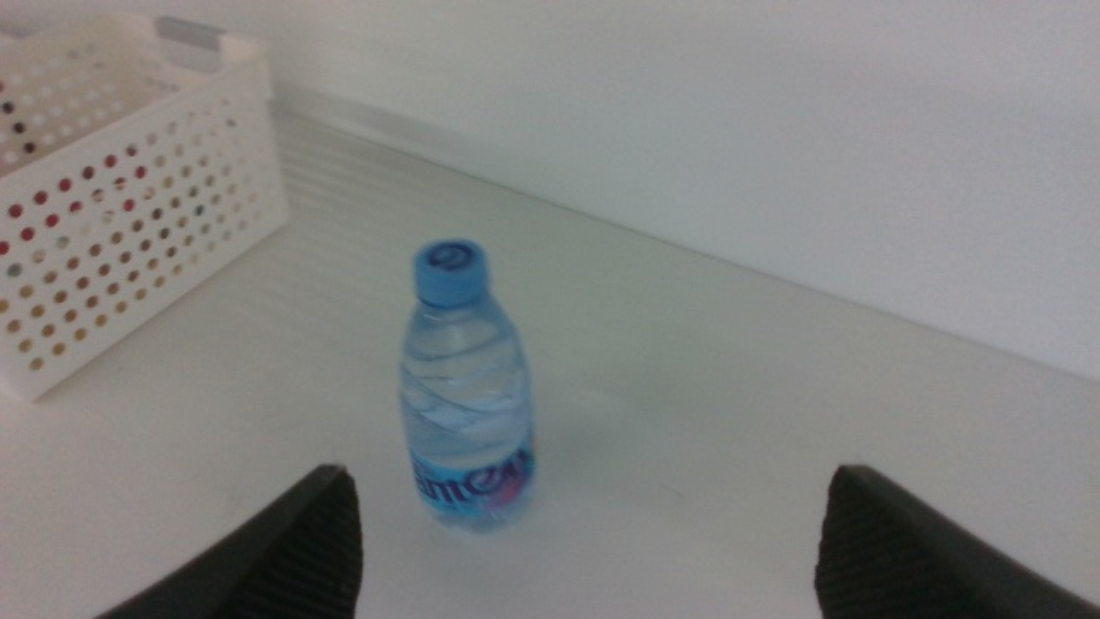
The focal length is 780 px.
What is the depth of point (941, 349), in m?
0.506
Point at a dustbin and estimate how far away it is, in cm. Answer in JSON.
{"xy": [121, 172], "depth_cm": 48.6}
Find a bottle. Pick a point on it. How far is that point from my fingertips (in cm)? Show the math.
Where the fingertips would meet: pixel (592, 516), depth ≈ 11.9 cm
Bottle: pixel (468, 394), depth ≈ 34.5 cm
Forward = object depth - fingertip depth = 34.5 - 11.9 = 22.6 cm
Right of the fingertips ≈ -4.2 cm
Down from the fingertips ≈ 0.6 cm
Straight-line distance = √(forward² + right² + down²) = √(22.6² + (-4.2)² + 0.6²) = 23.0 cm
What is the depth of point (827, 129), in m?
0.486
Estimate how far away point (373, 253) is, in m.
0.614
